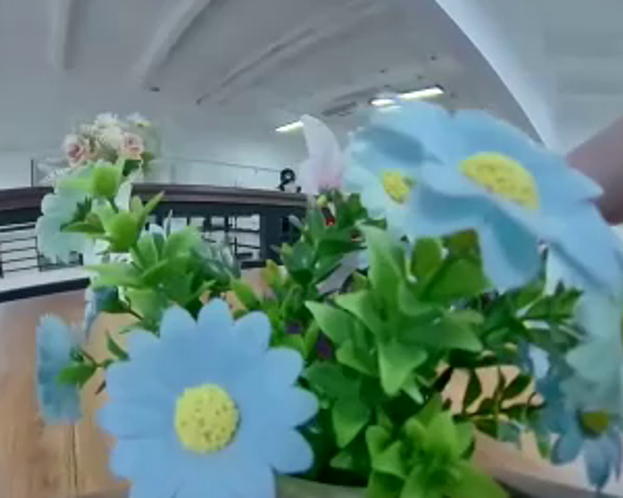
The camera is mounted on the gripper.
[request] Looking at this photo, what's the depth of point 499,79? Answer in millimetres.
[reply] Along the camera's viewing axis, point 499,79 is 2118mm out.
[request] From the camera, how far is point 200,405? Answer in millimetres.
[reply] In camera coordinates, point 200,405 has a depth of 70mm.
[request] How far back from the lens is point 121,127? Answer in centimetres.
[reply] The range from the camera to point 121,127 is 44cm.
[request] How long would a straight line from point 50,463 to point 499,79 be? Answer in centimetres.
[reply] The direct distance between point 50,463 and point 499,79 works out to 293cm.
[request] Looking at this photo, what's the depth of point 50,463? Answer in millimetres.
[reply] Point 50,463 appears at a camera distance of 142mm.
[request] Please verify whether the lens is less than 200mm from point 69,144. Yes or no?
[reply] no
